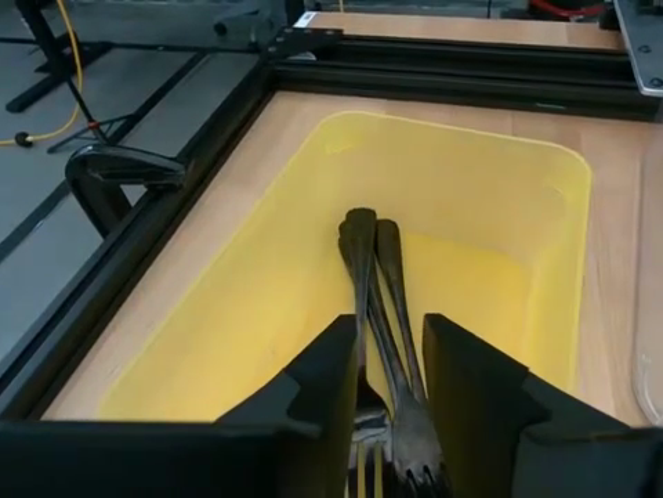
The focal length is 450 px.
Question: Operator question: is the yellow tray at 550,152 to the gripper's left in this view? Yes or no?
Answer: no

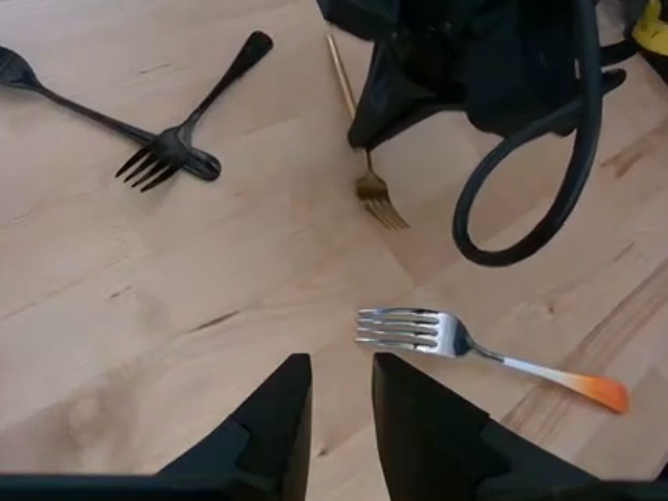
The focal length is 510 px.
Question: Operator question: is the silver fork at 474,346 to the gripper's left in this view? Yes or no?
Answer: no

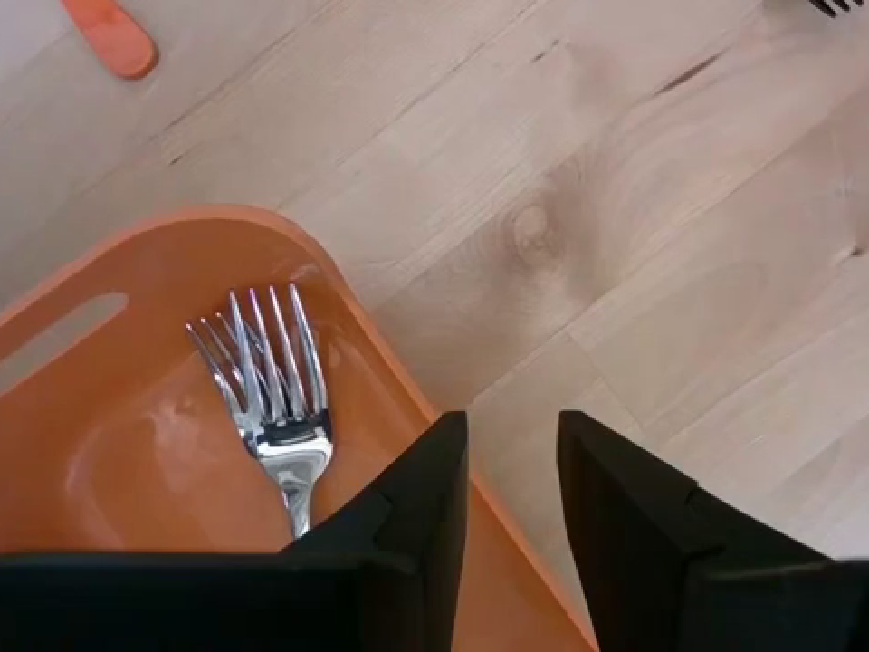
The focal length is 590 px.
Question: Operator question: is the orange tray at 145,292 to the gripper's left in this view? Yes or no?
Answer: yes

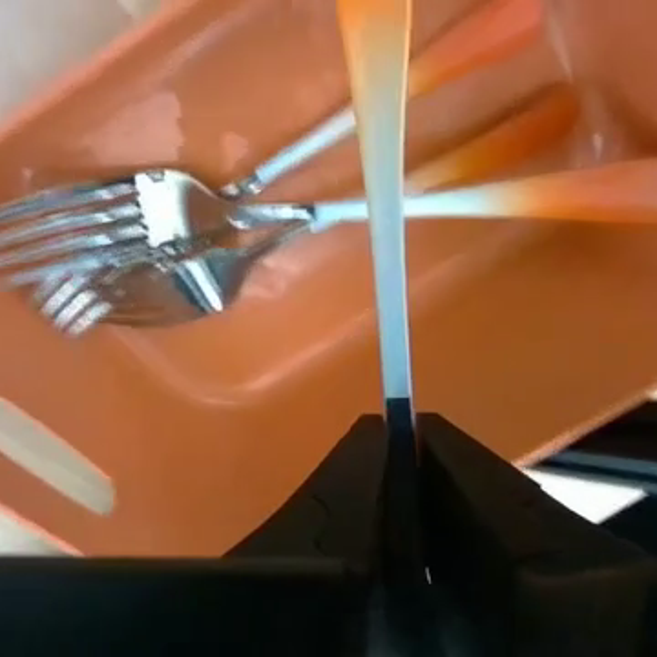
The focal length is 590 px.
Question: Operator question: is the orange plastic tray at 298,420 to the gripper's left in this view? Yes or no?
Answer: yes

